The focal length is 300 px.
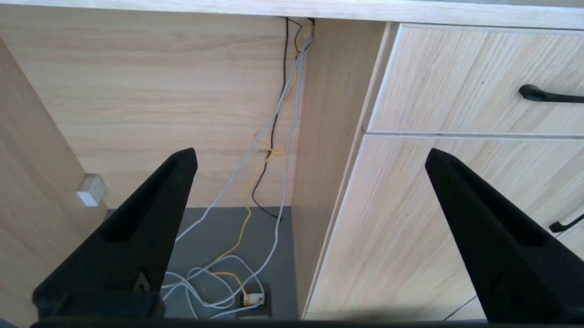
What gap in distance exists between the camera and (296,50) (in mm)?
786

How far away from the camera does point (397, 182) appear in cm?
44.1

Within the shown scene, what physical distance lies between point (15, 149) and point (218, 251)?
26.67 inches

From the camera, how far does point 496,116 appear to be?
359 millimetres

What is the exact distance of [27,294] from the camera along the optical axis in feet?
2.769

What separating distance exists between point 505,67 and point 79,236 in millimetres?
1294

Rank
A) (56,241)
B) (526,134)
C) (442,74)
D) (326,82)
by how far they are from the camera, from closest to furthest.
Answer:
1. (442,74)
2. (526,134)
3. (326,82)
4. (56,241)

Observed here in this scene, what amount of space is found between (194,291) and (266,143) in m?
0.572

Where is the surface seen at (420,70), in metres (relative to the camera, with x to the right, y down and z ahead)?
(0.136, -0.104, 0.311)

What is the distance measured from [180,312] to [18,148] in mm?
682

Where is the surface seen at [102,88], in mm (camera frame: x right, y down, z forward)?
(-541, -235, 858)

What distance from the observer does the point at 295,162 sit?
3.635ft

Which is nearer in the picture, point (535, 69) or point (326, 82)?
point (535, 69)

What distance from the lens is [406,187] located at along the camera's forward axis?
0.451 metres

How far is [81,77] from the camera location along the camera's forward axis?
0.829 meters

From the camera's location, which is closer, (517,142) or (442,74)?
(442,74)

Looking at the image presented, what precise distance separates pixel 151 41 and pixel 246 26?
25.0cm

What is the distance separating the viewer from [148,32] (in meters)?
0.751

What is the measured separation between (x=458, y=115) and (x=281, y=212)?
0.951 m

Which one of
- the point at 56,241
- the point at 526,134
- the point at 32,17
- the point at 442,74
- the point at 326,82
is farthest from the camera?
the point at 56,241

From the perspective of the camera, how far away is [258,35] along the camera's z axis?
30.36 inches

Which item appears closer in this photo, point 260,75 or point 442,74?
point 442,74

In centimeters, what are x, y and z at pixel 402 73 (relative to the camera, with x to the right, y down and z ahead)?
(11.8, -10.2, 31.3)
